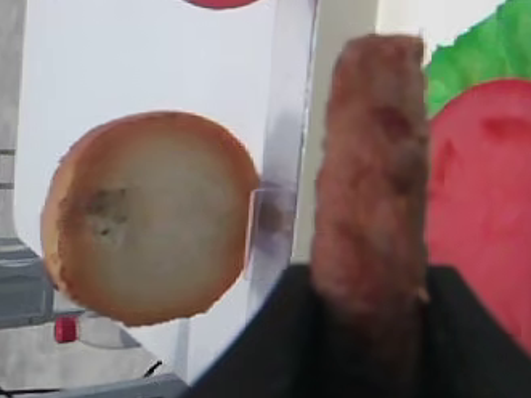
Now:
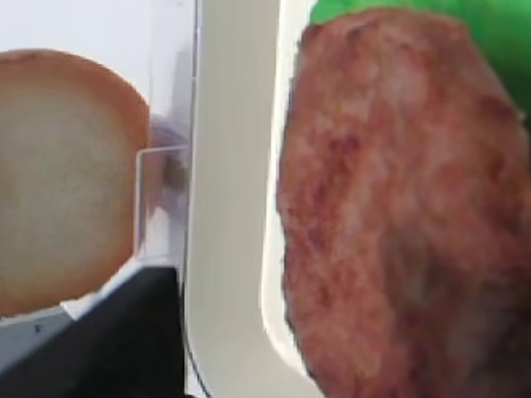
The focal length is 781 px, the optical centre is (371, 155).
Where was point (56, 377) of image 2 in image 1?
on the gripper
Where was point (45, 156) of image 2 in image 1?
[176, 195]
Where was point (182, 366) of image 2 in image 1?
on the gripper
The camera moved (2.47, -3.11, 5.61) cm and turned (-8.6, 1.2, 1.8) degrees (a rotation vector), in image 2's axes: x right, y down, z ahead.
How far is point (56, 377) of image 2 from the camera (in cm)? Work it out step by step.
Same point in image 1: it moves with the camera, so can't triangulate
Depth ~ 8.4 cm
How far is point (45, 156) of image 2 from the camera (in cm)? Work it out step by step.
Same point in image 1: (176, 195)
Lens distortion: small
Without the rotation = (176, 195) rotated by (8.6, -1.2, -1.8) degrees = (157, 84)
Parallax in x = 157 - 45 = 112 px
Pixels from centre = 157 - 371 = -214 px
Depth = (focal length * move right - pixels from centre * move ahead) / parallax = (781 * 2.47 - (-214) * 5.61) / 112 = (1929.07 - (-1200.54)) / 112 = 3129.61 / 112 = 27.9 cm
